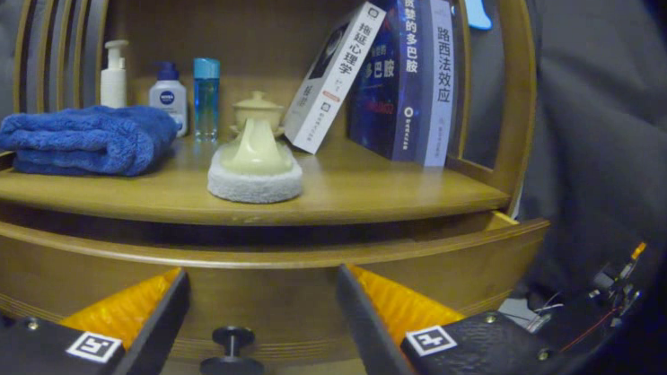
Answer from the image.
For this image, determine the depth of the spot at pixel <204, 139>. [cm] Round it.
Estimated at 41cm.

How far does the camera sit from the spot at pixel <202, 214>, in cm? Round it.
It's 18cm away.

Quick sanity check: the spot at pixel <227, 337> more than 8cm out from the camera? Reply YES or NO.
YES.

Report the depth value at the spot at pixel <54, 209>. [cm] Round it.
Looks like 15cm.

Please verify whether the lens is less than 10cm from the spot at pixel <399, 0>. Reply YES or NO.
NO.

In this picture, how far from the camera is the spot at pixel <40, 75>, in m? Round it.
Depth: 0.19m.

